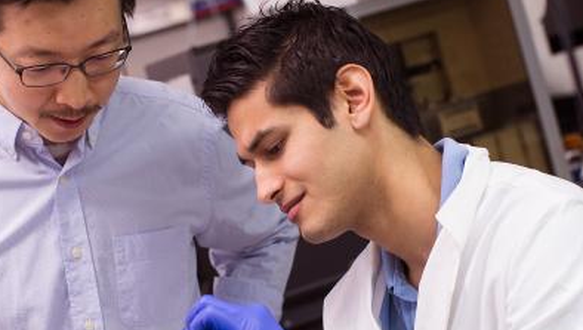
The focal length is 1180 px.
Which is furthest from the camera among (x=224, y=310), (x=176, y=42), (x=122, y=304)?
(x=176, y=42)

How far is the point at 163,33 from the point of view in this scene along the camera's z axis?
644cm

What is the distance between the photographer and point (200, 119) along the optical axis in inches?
85.1

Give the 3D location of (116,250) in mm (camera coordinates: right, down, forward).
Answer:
(-300, 147, 2023)

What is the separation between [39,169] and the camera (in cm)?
199

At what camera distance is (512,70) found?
12.8ft

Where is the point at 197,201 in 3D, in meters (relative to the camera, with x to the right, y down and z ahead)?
(-0.17, 0.07, 2.14)

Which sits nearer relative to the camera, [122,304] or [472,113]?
[122,304]

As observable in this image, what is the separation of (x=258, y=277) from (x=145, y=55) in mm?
4262

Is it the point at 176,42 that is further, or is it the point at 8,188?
the point at 176,42

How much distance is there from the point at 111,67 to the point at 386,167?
445 millimetres

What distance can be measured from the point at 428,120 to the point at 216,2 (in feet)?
9.57

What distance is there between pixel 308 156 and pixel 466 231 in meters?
0.23

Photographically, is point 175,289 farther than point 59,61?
Yes

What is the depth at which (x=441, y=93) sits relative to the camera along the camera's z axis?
392 centimetres

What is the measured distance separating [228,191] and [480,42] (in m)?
2.03

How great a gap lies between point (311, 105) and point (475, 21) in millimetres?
2475

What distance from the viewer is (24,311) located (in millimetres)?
1976

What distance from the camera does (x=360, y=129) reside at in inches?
64.8

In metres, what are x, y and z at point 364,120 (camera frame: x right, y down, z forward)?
(0.10, -0.06, 1.65)

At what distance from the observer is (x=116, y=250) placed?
2023mm

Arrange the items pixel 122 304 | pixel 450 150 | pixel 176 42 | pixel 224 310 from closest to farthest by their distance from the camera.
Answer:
pixel 224 310 < pixel 450 150 < pixel 122 304 < pixel 176 42

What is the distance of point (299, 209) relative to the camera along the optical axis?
1599 mm
